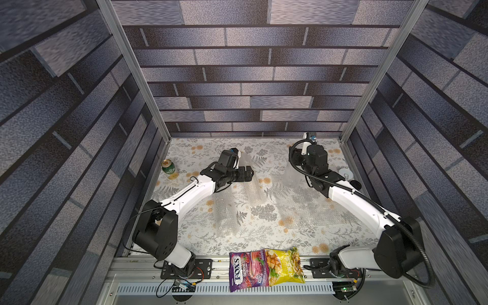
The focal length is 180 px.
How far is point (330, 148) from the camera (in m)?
1.185
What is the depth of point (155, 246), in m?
0.441
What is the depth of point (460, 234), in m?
0.587
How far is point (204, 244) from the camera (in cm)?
82.1
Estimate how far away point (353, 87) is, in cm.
100.5
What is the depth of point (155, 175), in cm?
111.0
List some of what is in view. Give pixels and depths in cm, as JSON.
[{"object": "yellow snack bag", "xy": [285, 266], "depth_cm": 72.8}, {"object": "purple Fox's candy bag", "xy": [247, 269], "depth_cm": 72.9}, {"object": "green beverage can", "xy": [168, 167], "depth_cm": 95.4}]
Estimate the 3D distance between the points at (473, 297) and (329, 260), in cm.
39.7
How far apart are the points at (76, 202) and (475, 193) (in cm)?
123.3
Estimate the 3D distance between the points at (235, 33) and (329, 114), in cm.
71.3
